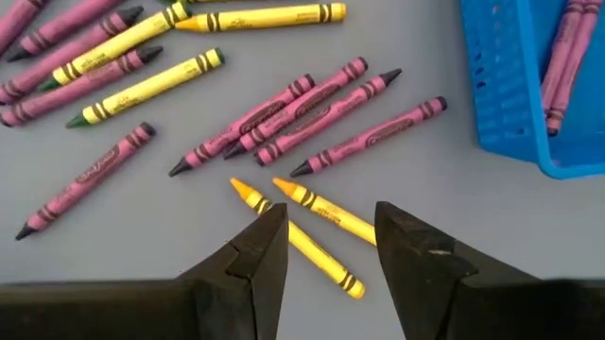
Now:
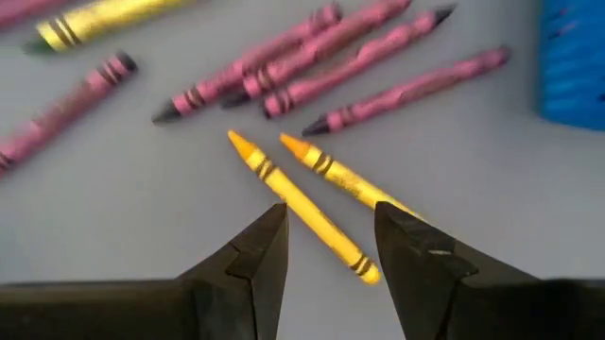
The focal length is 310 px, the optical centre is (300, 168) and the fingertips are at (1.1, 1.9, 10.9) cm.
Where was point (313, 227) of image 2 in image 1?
[304, 251]
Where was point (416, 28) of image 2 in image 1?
[372, 88]
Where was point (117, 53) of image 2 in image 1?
[140, 123]
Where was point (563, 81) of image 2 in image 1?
[494, 119]
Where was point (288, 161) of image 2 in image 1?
[280, 198]
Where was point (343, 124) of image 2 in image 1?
[322, 165]
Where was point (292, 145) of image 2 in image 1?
[282, 186]
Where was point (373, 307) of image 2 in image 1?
[361, 318]
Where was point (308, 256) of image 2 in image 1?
[300, 276]
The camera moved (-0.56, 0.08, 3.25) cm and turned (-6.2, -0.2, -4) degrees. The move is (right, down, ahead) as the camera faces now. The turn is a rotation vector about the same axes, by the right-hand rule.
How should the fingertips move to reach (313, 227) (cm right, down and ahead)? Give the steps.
Same point in image 1: (304, 251)
Lens distortion: small
Without the rotation = (304, 251) rotated by (6.2, 0.2, 4) degrees = (300, 216)
Shift in x = 300 - 313 = -13 px
Pixels from centre = 300 - 300 = 0 px
Depth = (focal length × move right - pixels from centre × move ahead) / shift = (310 × (-0.56) - 0 × 3.25) / (-13) = (-173.6 - 0) / (-13) = -173.6 / (-13) = 13.4 cm
Right of the camera = (x - centre x) × depth / focal length = (313 - 300) × 13.4 / 310 = 0.6 cm
Down from the camera = (y - centre y) × depth / focal length = (227 - 168) × 13.4 / 310 = 2.6 cm
Offset = (right, down, depth) - fingertips = (0.6, 2.6, 13.4) - (1.1, 1.9, 10.9) = (-0.5, 0.7, 2.5) cm
Between the fingers? no
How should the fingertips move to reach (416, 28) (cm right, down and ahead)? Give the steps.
Same point in image 1: (372, 88)
Lens distortion: small
Without the rotation = (372, 88) rotated by (6.2, 0.2, 4) degrees = (382, 57)
Shift in x = 382 - 416 = -34 px
Pixels from centre = 382 - 300 = 82 px
Depth = (focal length × move right - pixels from centre × move ahead) / shift = (310 × (-0.56) - 82 × 3.25) / (-34) = (-173.6 - 266.5) / (-34) = -440.1 / (-34) = 12.9 cm
Right of the camera = (x - centre x) × depth / focal length = (416 - 300) × 12.9 / 310 = 4.8 cm
Down from the camera = (y - centre y) × depth / focal length = (28 - 168) × 12.9 / 310 = -5.8 cm
Offset = (right, down, depth) - fingertips = (4.8, -5.8, 12.9) - (1.1, 1.9, 10.9) = (3.7, -7.7, 2.0) cm
Between the fingers? no
